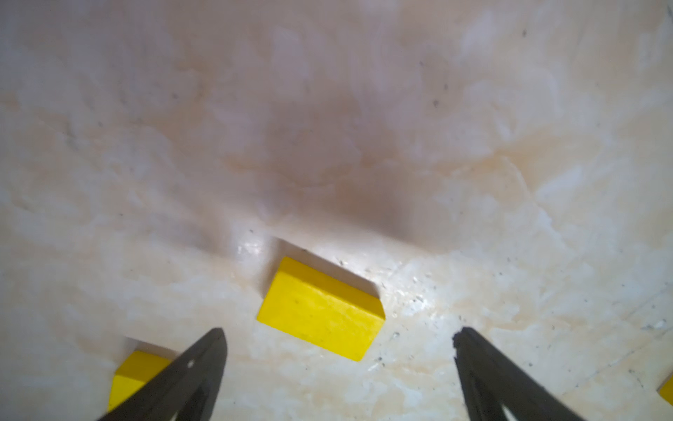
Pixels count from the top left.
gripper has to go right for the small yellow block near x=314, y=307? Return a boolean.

False

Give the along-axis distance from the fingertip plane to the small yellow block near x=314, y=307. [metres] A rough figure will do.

0.02 metres.

